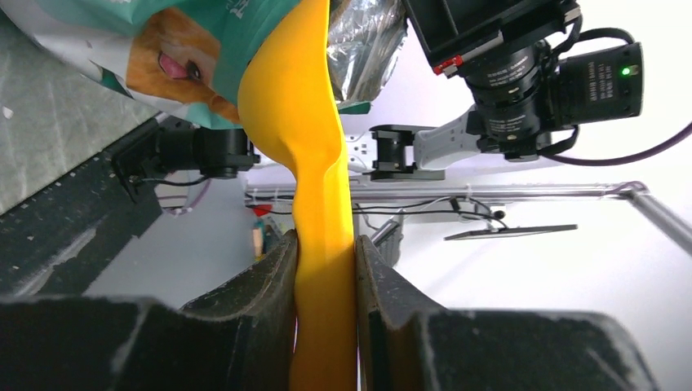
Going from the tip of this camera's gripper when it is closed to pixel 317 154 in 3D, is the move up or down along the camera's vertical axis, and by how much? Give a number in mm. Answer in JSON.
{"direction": "up", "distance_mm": 35}

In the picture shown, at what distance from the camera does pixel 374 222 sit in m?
0.859

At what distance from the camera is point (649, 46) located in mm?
735

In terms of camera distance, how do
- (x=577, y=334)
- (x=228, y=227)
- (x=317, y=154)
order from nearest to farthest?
(x=577, y=334) < (x=317, y=154) < (x=228, y=227)

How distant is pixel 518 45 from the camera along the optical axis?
238mm

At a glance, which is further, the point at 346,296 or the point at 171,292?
the point at 171,292

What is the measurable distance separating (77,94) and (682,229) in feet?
3.276

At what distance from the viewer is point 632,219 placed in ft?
2.849

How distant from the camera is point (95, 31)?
23.1 cm

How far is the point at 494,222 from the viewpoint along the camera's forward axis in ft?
2.740

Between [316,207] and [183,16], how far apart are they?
0.516 feet

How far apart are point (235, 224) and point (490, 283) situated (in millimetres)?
773

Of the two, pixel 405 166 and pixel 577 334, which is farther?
pixel 405 166

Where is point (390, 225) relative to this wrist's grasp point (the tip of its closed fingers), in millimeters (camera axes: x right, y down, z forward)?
(105, 42, 617)

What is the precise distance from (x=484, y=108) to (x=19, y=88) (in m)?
0.426

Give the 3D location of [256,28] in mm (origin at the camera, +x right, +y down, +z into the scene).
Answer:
(-43, -83, 171)

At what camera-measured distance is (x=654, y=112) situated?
0.828 m

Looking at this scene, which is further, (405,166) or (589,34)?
(405,166)

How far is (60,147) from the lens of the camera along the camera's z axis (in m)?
0.366

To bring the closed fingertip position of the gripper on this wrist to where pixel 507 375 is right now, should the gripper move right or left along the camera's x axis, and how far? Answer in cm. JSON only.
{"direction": "right", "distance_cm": 2.0}

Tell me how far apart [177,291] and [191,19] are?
19.03 inches

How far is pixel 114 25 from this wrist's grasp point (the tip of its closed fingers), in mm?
187

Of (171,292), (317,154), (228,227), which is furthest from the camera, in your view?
(228,227)

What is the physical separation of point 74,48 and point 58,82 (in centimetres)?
17.0

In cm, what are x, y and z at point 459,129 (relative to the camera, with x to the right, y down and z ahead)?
(15.2, -9.1, 46.6)

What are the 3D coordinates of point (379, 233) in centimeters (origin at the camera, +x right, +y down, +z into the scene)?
(7.5, 7.7, 76.4)

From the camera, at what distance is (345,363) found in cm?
11.3
